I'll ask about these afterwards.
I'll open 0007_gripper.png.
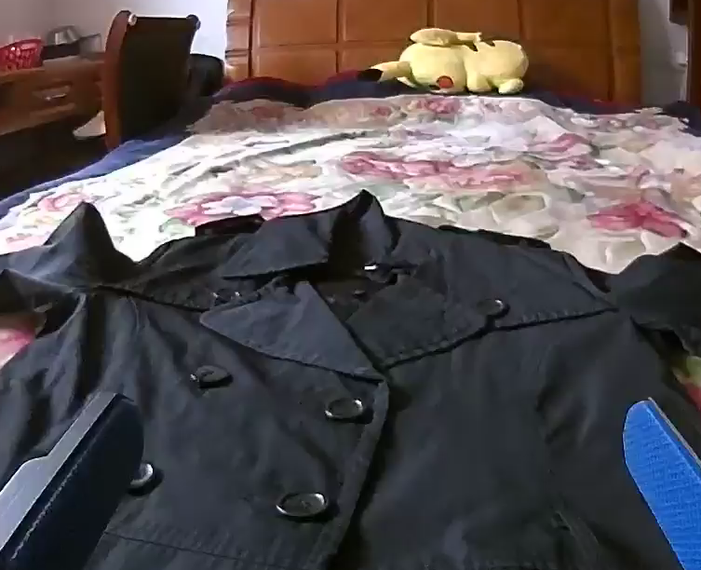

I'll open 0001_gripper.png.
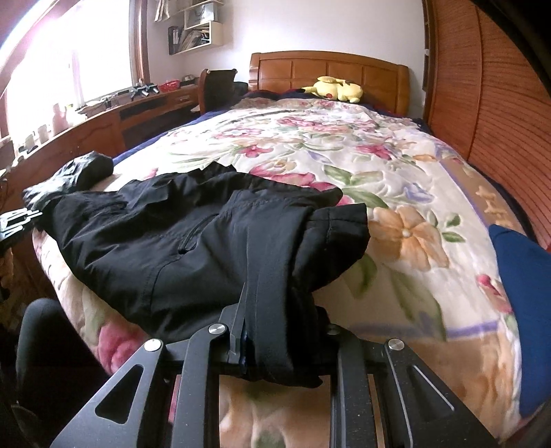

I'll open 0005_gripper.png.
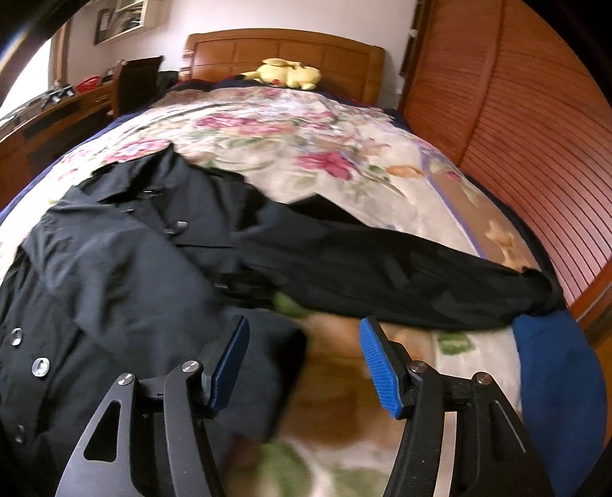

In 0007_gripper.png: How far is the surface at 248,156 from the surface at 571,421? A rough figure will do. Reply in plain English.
The direct distance between the surface at 248,156 and the surface at 571,421 works out to 907mm.
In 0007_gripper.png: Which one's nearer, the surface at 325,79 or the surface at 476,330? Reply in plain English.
From the camera's viewpoint, the closer of the surface at 325,79 and the surface at 476,330 is the surface at 476,330.
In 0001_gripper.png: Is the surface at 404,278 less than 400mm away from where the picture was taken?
Yes.
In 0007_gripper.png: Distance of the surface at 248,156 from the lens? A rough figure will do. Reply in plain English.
The surface at 248,156 has a depth from the camera of 1083mm.
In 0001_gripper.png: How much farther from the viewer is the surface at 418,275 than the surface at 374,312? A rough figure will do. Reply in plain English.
The depth gap between the surface at 374,312 and the farther surface at 418,275 is 37mm.
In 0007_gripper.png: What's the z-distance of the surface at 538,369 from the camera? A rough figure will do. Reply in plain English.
The surface at 538,369 sits 351mm from the camera.
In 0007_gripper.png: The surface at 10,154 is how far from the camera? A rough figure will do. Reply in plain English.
In camera coordinates, the surface at 10,154 has a depth of 1540mm.
